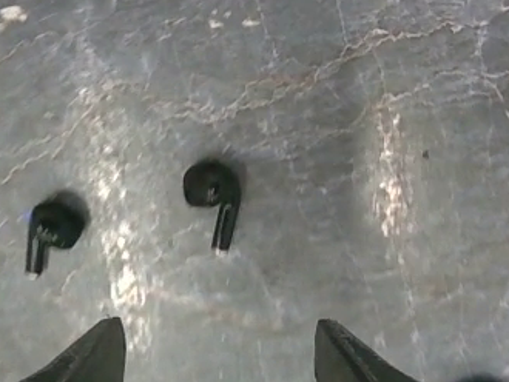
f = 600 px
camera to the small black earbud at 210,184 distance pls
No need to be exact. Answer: 194 mm
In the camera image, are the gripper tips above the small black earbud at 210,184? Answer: no
